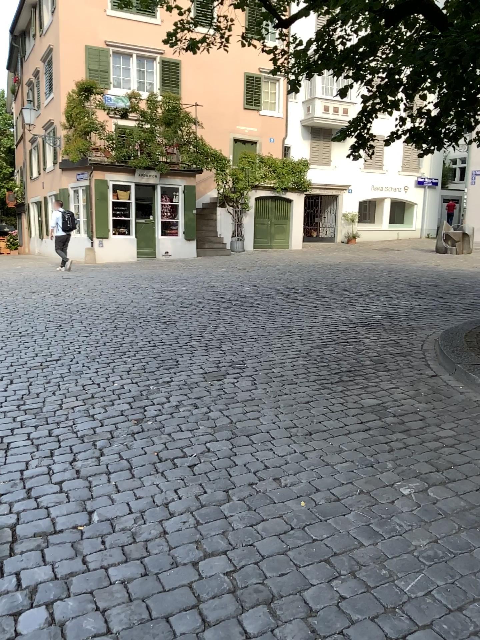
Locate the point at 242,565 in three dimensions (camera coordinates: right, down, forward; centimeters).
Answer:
(1, 103, 221)

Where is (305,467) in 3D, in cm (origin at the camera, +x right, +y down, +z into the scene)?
(37, 86, 305)

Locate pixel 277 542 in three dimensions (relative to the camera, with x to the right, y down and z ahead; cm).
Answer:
(16, 100, 236)

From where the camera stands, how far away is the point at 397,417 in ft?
12.5

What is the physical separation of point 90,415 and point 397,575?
2468 mm

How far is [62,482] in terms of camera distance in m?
2.91

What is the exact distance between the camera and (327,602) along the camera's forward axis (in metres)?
1.99

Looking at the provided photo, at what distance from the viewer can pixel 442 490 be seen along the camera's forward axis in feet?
9.15

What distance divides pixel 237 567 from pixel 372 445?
1448mm

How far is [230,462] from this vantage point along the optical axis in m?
3.12

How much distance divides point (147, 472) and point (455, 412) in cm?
230

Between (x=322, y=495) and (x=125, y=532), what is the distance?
1005 mm

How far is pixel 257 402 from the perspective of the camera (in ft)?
13.4

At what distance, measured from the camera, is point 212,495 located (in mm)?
2758

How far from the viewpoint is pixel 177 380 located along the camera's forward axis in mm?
4613

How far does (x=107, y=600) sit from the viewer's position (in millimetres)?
2023
